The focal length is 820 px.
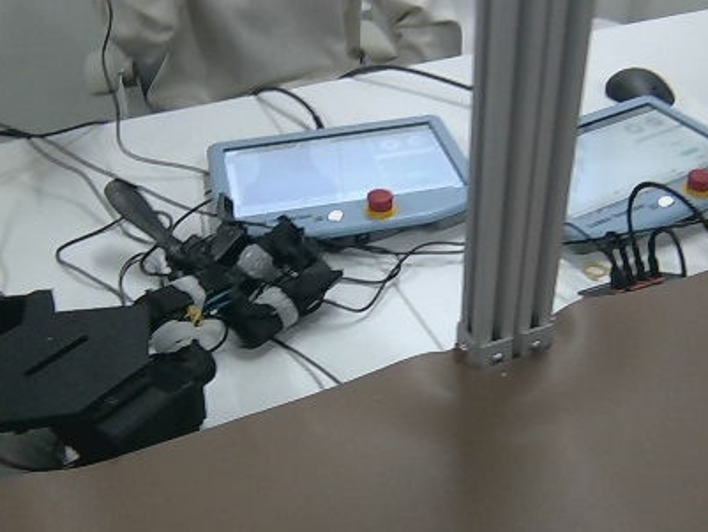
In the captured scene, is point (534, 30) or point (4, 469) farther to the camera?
point (4, 469)

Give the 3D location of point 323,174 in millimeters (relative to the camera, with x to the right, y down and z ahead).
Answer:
(-35, -107, 970)

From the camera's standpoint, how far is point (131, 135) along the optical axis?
1.110 metres

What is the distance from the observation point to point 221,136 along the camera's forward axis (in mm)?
1098

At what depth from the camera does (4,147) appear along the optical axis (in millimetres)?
1104

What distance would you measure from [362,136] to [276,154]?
0.111 m

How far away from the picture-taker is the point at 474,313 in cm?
56.5

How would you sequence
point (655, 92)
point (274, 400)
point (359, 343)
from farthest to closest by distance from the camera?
1. point (655, 92)
2. point (359, 343)
3. point (274, 400)

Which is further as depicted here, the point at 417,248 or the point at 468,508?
the point at 417,248

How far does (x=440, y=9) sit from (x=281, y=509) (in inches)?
44.62

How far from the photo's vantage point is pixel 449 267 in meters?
0.860

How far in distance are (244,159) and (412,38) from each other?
587 mm

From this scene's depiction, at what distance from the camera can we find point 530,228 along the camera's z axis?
52.9cm

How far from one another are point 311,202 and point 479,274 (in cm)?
40.7

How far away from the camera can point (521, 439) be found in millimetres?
539

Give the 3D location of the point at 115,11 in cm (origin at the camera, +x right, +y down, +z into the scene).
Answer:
(-35.9, -38.4, 128.2)

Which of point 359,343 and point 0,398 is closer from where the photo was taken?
point 0,398

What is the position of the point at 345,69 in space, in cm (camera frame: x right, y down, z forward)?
(-1.5, -36.0, 153.2)

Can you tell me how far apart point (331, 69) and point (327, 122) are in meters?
0.427

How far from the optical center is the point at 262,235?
81.5 centimetres

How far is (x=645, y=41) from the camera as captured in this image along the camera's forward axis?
1.316 metres

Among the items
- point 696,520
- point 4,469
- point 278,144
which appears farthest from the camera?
point 278,144

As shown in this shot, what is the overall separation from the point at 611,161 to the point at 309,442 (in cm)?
58.8
